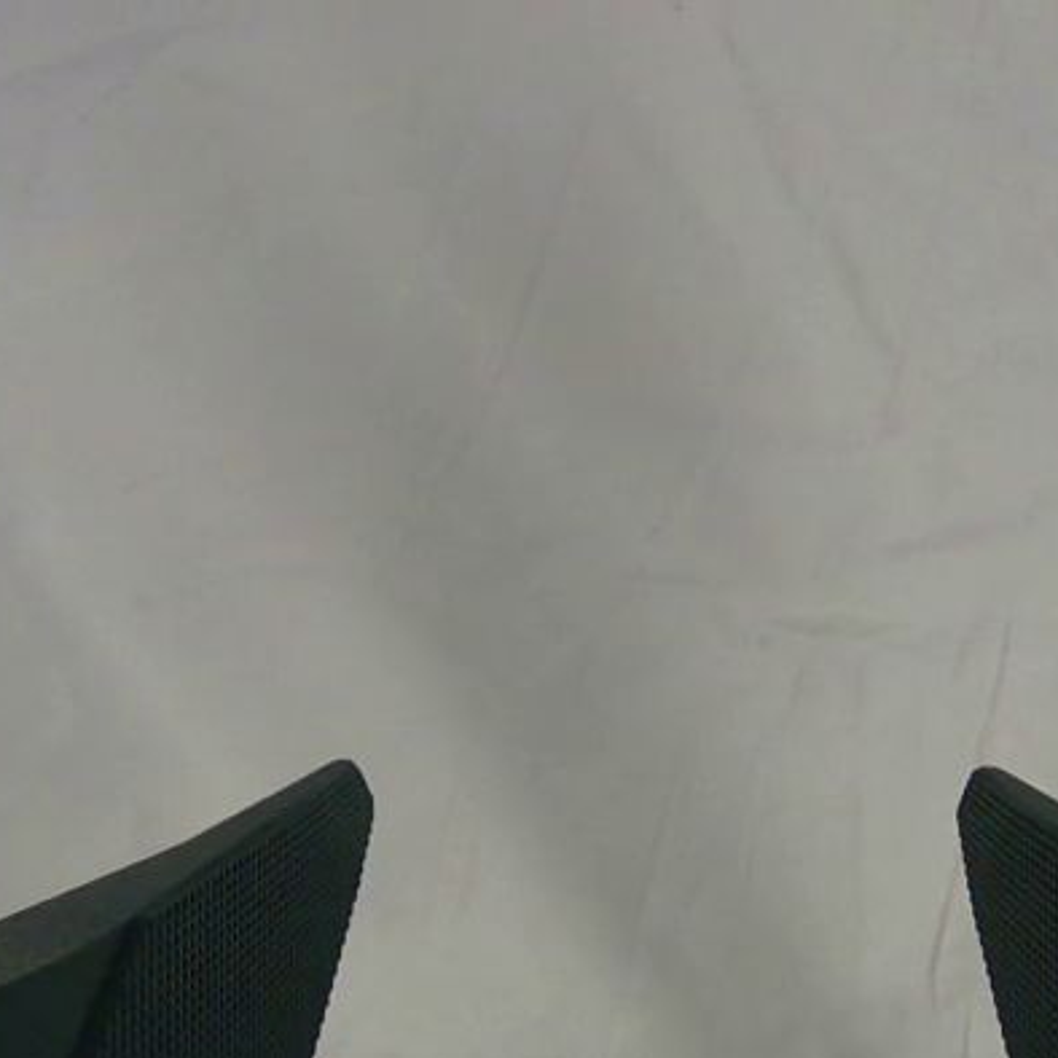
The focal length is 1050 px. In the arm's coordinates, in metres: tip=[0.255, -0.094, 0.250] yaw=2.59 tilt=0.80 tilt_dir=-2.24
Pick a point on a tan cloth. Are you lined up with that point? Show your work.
Tan cloth: pixel (643, 428)
Spot straight below the gripper: (587, 664)
Offset right in the picture ≈ 0.019 m
Offset up in the picture ≈ 0.086 m
Picture right, in the arm's axes = (cos(yaw), sin(yaw)) = (cos(2.59), sin(2.59)) = (-0.852, 0.524)
Picture up, in the arm's axes = (-sin(yaw), cos(yaw)) = (-0.524, -0.852)
Move = offset right * picture right + offset up * picture up = 0.019 * (-0.852, 0.524) + 0.086 * (-0.524, -0.852) = (-0.061, -0.063) m
Target = tip + move = (0.255, -0.094) + (-0.061, -0.063) = (0.194, -0.157) m
Distance to move = sqrt((-0.061)^2 + (-0.063)^2) = 0.088 m
Lined up (within 0.02 m)? 0.088 >= 0.02, so no
